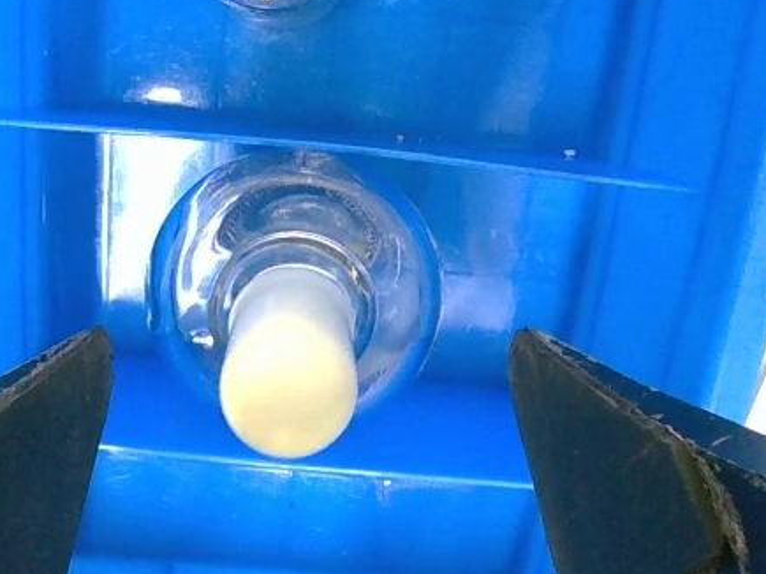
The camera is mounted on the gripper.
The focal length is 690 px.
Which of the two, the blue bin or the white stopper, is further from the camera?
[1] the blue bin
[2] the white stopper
1
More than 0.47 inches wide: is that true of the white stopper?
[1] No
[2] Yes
2
